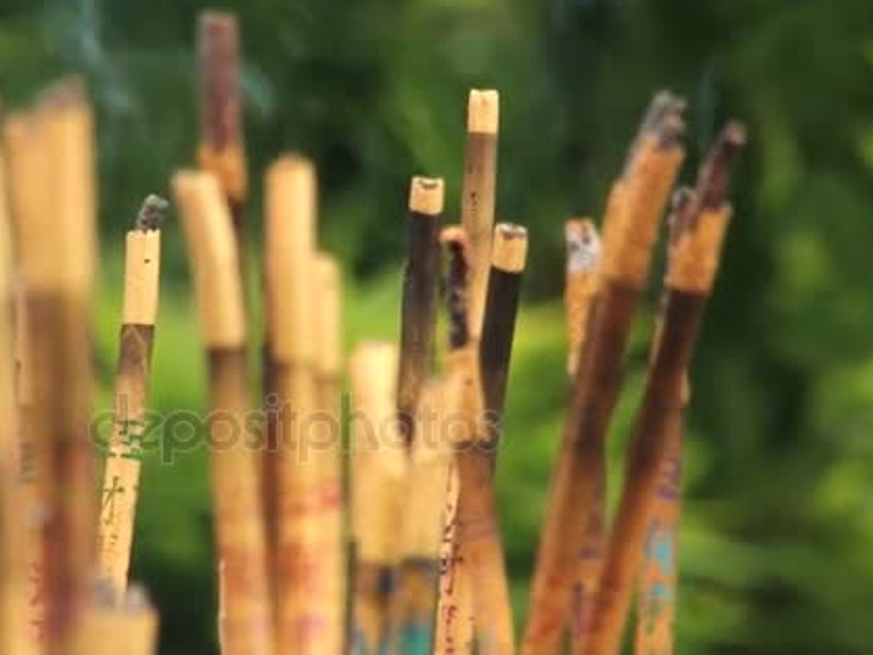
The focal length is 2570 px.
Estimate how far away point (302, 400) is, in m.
0.414
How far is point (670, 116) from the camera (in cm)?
40.0
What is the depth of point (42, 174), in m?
0.349
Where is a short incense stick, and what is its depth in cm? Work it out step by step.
Position in the image: (574, 331)
Edges: (578, 218), (578, 641)
Span in pixels = 641 - 218 = 423 px
True span ~ 8.0 cm
Distance = focal length * true span / span in pixels = 2570 * 8.0 / 423 = 48.6 cm
